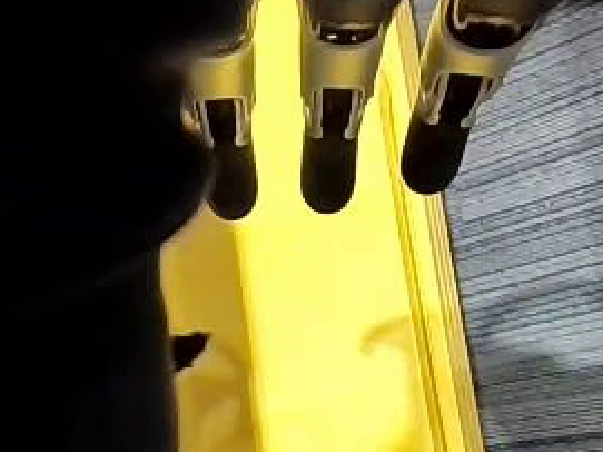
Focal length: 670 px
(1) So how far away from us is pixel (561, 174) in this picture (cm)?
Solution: 58.8cm
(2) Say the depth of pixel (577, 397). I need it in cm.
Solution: 54.7cm
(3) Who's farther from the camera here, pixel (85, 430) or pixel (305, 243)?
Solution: pixel (305, 243)
